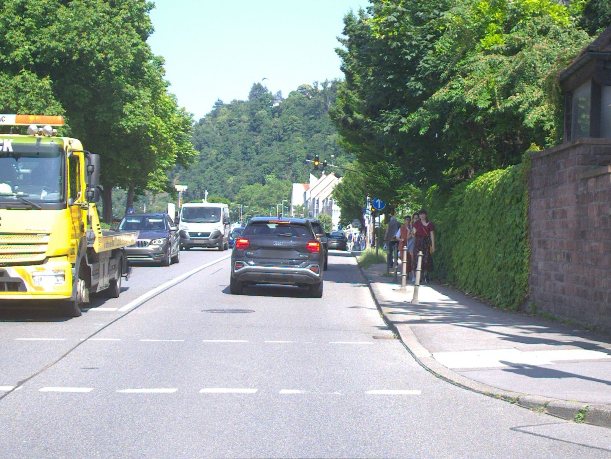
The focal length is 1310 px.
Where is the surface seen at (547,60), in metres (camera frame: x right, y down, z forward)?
(4.55, -3.15, 24.62)

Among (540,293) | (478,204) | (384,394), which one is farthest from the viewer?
(478,204)

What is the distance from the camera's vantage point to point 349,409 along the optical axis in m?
10.0

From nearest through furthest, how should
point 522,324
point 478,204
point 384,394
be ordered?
1. point 384,394
2. point 522,324
3. point 478,204

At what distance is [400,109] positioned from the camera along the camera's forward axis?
34019 millimetres

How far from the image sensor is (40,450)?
8259 millimetres

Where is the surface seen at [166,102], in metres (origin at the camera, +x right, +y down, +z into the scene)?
(-7.26, -6.57, 68.21)

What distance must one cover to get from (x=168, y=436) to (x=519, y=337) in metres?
7.70

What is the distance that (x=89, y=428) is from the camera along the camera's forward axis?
9.14 metres

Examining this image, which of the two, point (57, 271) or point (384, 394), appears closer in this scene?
point (384, 394)

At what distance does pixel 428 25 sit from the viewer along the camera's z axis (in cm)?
2923

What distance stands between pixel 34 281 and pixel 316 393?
7921 mm

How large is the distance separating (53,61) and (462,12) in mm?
38131

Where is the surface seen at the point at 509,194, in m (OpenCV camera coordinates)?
(3.50, -0.60, 22.45)

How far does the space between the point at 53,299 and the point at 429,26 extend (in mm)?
12982

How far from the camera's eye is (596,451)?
8271mm

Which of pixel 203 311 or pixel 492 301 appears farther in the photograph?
pixel 492 301

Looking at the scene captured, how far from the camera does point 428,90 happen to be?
94.9 feet

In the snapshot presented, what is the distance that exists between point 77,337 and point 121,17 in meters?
47.9

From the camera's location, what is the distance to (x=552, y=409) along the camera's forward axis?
952 cm

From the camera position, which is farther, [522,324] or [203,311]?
[203,311]

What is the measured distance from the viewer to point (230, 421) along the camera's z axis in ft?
30.4

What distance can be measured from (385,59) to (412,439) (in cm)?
2140
